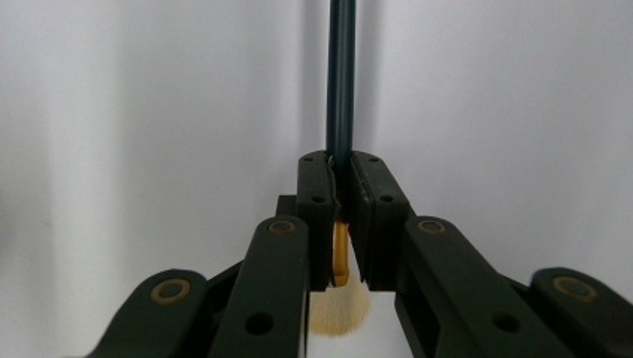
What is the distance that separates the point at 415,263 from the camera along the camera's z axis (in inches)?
2.62

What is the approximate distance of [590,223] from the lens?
0.13m

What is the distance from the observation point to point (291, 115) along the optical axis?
118mm

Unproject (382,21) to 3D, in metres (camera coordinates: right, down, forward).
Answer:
(0.023, -0.054, 0.110)

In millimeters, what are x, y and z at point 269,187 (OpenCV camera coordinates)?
(-18, 3, 125)

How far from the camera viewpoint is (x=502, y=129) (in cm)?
11.9

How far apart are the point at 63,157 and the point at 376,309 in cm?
13.5

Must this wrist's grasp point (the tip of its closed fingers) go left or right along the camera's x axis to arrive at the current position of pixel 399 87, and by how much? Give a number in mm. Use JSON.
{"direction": "right", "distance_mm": 20}

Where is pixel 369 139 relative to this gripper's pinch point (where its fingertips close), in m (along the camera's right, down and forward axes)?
(0.010, -0.017, 0.008)

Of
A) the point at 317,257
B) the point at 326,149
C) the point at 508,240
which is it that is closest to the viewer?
the point at 317,257

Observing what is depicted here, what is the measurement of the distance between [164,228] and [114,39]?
71 millimetres

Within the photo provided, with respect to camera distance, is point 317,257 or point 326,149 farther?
point 326,149

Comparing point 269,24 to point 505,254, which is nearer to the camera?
point 269,24

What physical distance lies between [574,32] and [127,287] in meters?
0.20

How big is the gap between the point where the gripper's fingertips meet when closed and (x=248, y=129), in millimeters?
41

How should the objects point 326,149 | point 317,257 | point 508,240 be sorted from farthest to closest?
1. point 508,240
2. point 326,149
3. point 317,257

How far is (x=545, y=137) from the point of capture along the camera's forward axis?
12.0 centimetres

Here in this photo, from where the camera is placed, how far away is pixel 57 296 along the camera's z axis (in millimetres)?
136

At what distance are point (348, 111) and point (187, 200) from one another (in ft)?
0.24

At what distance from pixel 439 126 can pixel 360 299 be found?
7.2 centimetres

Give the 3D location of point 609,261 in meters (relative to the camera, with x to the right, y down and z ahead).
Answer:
(0.121, 0.034, 0.133)

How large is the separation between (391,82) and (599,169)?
3.44 inches

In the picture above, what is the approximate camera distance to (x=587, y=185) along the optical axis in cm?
12.5

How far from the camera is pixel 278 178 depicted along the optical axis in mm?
124

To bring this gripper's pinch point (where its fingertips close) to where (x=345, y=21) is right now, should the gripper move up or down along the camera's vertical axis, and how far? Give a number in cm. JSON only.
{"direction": "up", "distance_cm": 4.6}

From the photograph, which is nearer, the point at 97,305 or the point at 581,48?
the point at 581,48

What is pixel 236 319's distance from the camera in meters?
0.05
